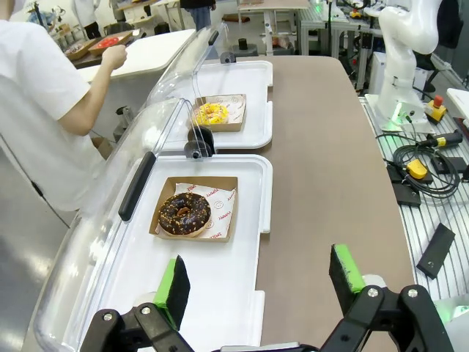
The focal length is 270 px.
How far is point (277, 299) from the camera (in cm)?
36.6
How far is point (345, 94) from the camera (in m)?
0.713
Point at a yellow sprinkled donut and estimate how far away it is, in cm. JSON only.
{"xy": [210, 114], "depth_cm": 65.3}
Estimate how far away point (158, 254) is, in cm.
43.4
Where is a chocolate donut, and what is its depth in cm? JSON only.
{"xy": [185, 213], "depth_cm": 45.3}
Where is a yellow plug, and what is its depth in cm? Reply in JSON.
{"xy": [415, 168], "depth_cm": 63.3}
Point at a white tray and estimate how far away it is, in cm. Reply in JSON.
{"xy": [250, 78], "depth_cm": 81.3}
